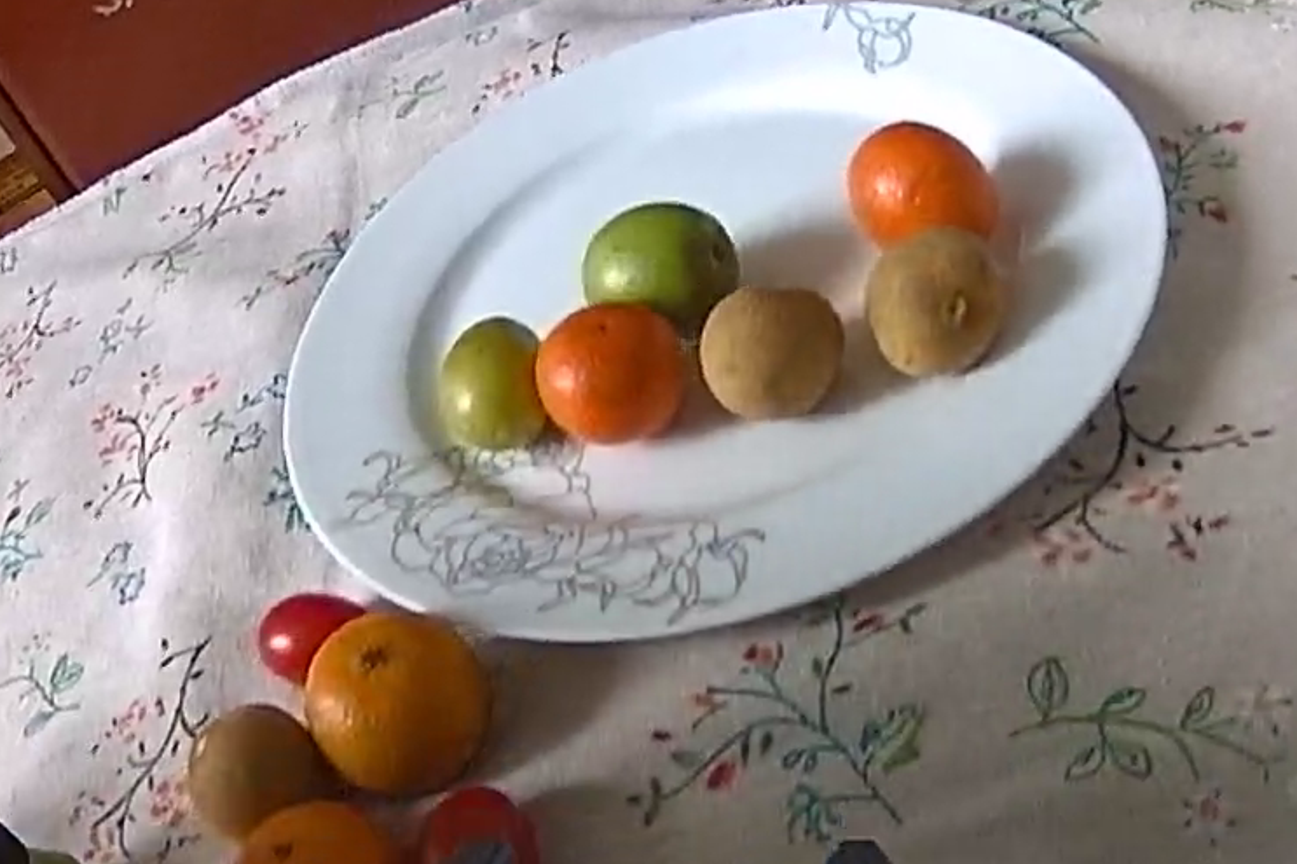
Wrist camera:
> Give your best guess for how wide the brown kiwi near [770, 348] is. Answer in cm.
Best guess: 2.8 centimetres.
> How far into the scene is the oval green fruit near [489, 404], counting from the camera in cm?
Around 26.7 centimetres.
